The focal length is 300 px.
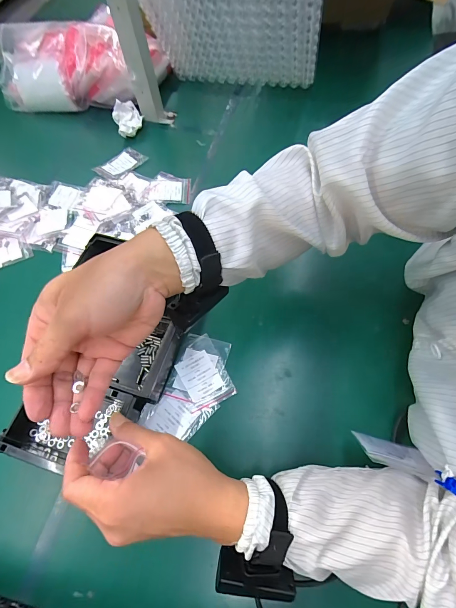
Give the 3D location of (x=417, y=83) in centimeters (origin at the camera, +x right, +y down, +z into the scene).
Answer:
(15.5, -17.8, 25.6)

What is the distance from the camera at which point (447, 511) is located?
0.792ft

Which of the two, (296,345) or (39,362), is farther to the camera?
(296,345)

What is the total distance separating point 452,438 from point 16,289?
2.045 ft

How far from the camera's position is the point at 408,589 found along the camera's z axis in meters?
0.223

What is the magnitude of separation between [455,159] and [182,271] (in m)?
0.225

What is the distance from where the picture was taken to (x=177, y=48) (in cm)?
68.7

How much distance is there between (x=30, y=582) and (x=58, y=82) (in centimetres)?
90.4

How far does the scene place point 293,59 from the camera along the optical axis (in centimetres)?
62.1

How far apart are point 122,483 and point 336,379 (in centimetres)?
29.6

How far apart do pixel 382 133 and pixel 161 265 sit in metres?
0.218

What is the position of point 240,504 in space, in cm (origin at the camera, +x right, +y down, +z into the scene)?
(1.1, 16.7, 23.8)

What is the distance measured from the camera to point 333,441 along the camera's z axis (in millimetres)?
375

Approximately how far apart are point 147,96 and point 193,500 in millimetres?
764

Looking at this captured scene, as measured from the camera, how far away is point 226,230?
28.4 centimetres

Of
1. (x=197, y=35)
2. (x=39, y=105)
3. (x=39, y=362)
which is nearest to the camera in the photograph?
(x=39, y=362)

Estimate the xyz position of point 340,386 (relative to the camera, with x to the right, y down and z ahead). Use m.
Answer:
(0.155, 0.116, 0.402)

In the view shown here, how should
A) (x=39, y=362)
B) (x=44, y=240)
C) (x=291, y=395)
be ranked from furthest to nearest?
(x=44, y=240) → (x=291, y=395) → (x=39, y=362)

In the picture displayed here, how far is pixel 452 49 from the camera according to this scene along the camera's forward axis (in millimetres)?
249

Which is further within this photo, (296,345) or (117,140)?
(117,140)

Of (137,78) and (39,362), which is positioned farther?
(137,78)

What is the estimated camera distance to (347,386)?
401 mm

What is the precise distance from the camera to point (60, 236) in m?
0.559
